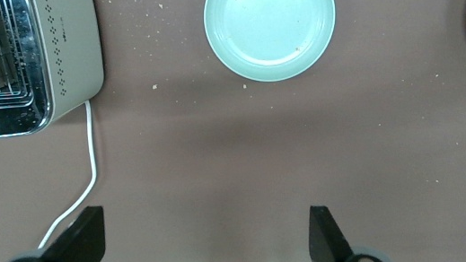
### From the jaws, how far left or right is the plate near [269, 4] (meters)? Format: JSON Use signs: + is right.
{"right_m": 0.071}

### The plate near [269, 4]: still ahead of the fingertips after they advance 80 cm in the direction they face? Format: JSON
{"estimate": false}

